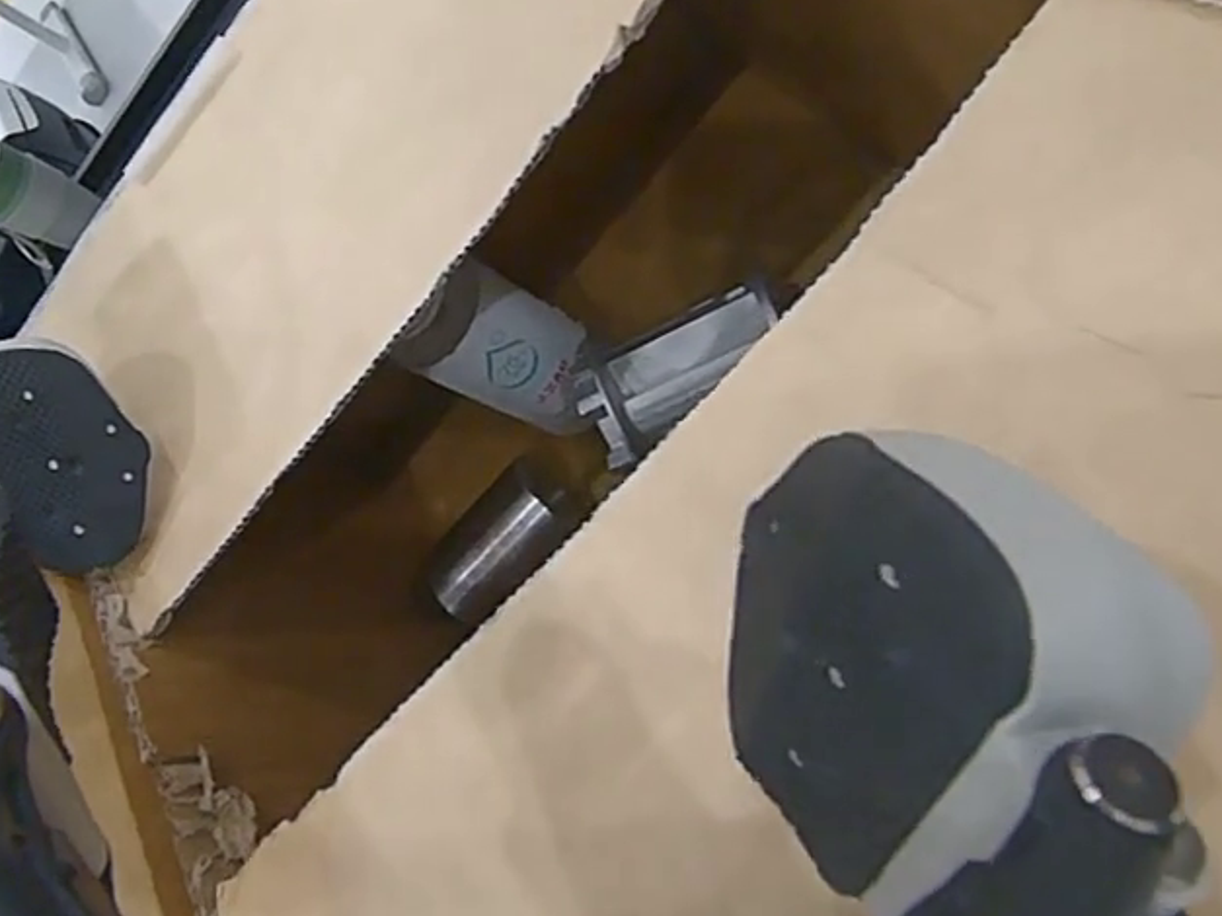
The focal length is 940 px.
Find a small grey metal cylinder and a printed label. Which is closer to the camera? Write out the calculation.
Small grey metal cylinder: at (496, 548), depth ~ 31.4 cm
Printed label: at (501, 355), depth ~ 26.2 cm
Depths: 26.2 < 31.4
Answer: printed label
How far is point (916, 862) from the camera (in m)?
0.070
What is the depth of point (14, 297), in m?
1.037
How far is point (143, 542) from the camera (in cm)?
23.0
